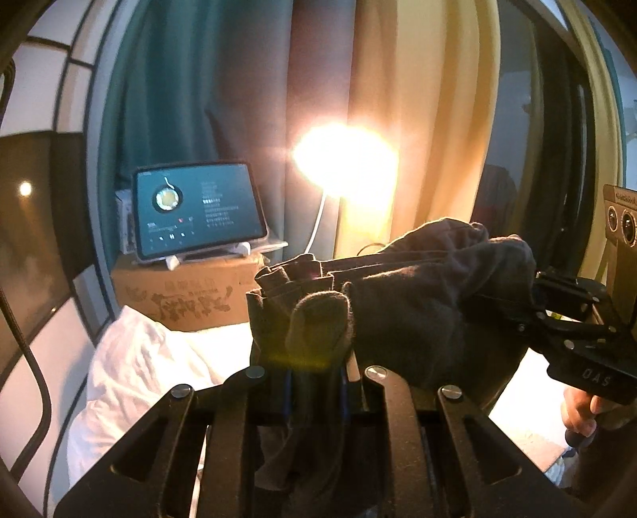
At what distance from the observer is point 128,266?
1.006 ft

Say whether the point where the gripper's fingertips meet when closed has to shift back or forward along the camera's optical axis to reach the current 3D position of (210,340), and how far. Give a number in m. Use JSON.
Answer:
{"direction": "forward", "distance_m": 0.201}

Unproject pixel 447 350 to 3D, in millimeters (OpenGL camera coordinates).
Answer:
(69, -46, -108)

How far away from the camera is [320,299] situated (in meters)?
0.105

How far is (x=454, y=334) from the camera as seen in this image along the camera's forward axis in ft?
0.368

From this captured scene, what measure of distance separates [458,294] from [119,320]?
37.9 cm

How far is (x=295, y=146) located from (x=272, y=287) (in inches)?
13.99

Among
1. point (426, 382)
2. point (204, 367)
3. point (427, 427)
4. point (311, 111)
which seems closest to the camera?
point (427, 427)

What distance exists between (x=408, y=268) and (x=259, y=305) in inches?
3.30

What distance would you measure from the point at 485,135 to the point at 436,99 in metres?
0.138

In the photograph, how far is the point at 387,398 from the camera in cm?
6.4

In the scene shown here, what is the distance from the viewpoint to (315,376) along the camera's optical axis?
8.7 cm

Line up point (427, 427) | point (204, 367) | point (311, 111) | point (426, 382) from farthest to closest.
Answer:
point (311, 111) → point (204, 367) → point (426, 382) → point (427, 427)

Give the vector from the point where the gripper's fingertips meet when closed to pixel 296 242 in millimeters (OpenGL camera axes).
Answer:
(-42, 80, -390)

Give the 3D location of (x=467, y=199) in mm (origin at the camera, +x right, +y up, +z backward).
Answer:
(356, 152, -478)

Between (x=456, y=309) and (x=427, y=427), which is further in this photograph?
(x=456, y=309)

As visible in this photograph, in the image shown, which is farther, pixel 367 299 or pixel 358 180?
pixel 358 180

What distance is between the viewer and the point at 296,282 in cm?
12.3

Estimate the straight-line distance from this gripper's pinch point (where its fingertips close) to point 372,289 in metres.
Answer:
0.037

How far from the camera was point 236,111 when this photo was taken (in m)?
0.361

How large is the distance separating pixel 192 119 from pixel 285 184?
234 mm

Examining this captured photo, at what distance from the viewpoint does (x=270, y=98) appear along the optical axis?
13.28 inches

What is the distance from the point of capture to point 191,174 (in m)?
0.366

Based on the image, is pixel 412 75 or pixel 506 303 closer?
pixel 506 303

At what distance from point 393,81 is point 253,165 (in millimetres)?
307

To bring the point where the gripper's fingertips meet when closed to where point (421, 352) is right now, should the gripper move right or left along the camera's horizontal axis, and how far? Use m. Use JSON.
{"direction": "right", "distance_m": 0.053}

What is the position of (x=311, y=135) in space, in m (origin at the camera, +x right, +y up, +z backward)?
(-0.010, 0.228, -0.389)
